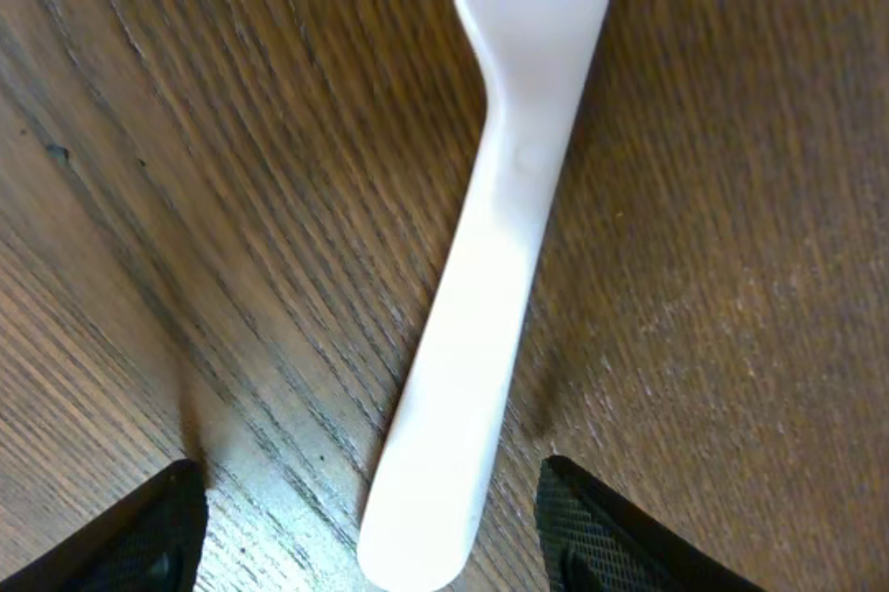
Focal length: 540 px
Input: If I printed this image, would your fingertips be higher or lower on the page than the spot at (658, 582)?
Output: higher
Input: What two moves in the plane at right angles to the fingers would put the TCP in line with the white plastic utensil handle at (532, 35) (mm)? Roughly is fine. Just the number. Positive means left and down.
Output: -23, -72
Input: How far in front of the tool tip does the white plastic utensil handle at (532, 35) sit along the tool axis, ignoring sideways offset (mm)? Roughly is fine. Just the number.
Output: 14
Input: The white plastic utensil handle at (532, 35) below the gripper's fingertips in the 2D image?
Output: no
